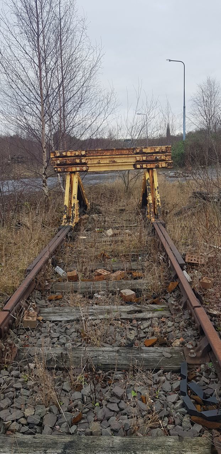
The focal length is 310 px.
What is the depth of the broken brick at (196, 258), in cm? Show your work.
Edges: (185, 258), (205, 261)
True size ≈ 29.1 cm
Size in pixels = sqrt((205 - 185)^2 + (261 - 258)^2) = 20 px
Distance = focal length * true size / size in pixels = 310 * 29.1 / 20 = 451.1 cm
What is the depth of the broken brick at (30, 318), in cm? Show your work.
Edges: (30, 310), (30, 328)
True size ≈ 17.5 cm
Size in pixels = 328 - 310 = 18 px
Distance = focal length * true size / size in pixels = 310 * 17.5 / 18 = 301.4 cm
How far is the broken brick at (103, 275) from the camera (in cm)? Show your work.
Edges: (94, 274), (111, 274)
True size ≈ 23.7 cm
Size in pixels = 111 - 94 = 17 px
Distance = focal length * true size / size in pixels = 310 * 23.7 / 17 = 432.2 cm
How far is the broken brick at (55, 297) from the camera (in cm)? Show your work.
Edges: (47, 298), (62, 296)
True size ≈ 17.9 cm
Size in pixels = sqrt((62 - 47)^2 + (298 - 296)^2) = 15 px
Distance = focal length * true size / size in pixels = 310 * 17.9 / 15 = 369.9 cm
